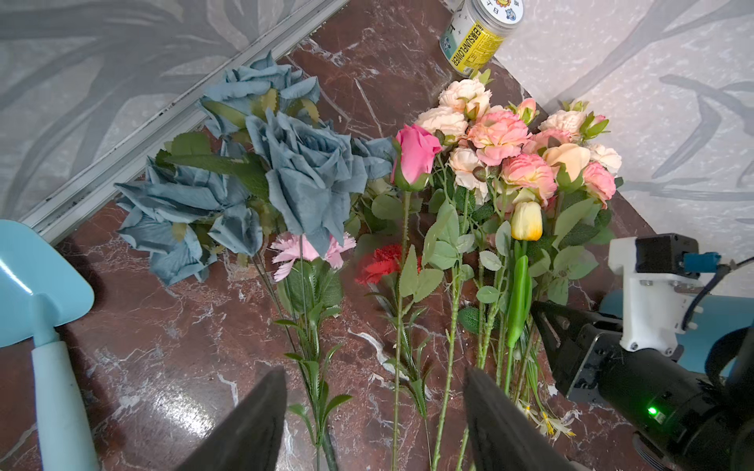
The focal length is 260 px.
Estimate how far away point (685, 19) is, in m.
0.326
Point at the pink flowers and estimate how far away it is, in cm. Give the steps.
Pixel: (514, 162)
Edge pixels: (522, 187), (541, 157)
Span in pixels = sqrt((541 - 522)^2 + (187 - 157)^2) = 36 px
Actual span ≈ 4.2 cm
Depth = focal length * actual span / span in pixels = 260 * 4.2 / 36 = 30.3 cm
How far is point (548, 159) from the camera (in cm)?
33.7
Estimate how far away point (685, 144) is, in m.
0.411
